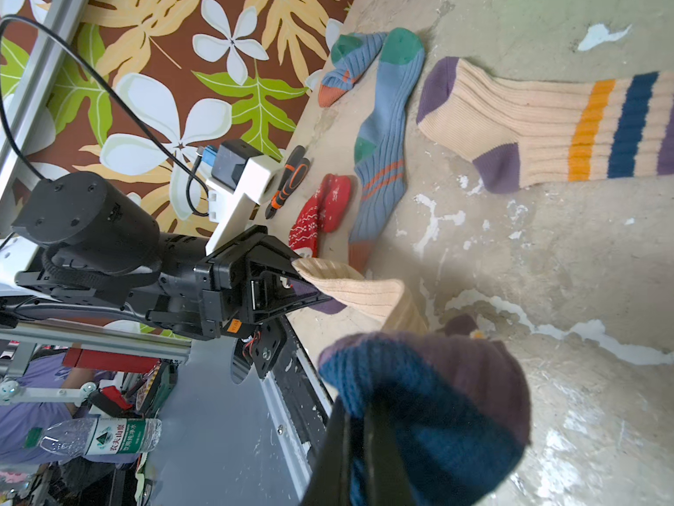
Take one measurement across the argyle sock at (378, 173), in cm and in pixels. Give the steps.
Physical size: about 30.1 cm
Opposite edges: (366, 261), (399, 28)
Size in pixels = sqrt((399 - 366)^2 + (261 - 28)^2) = 235 px
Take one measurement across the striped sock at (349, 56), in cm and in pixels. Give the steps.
Physical size: about 13.4 cm
Opposite edges: (318, 99), (367, 34)
Size in pixels = sqrt((367 - 318)^2 + (99 - 34)^2) = 81 px
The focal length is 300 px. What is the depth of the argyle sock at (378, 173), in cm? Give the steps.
Depth = focal length * physical size / size in pixels = 300 * 30.1 / 235 = 38.4 cm
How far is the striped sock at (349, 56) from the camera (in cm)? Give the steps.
Depth = focal length * physical size / size in pixels = 300 * 13.4 / 81 = 49.6 cm
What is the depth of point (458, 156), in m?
0.29
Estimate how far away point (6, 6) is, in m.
0.45
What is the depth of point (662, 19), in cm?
19.9
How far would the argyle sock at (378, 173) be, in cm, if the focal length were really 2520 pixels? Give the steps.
Depth = focal length * physical size / size in pixels = 2520 * 30.1 / 235 = 322.8 cm
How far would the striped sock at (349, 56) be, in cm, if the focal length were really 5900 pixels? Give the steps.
Depth = focal length * physical size / size in pixels = 5900 * 13.4 / 81 = 976.0 cm
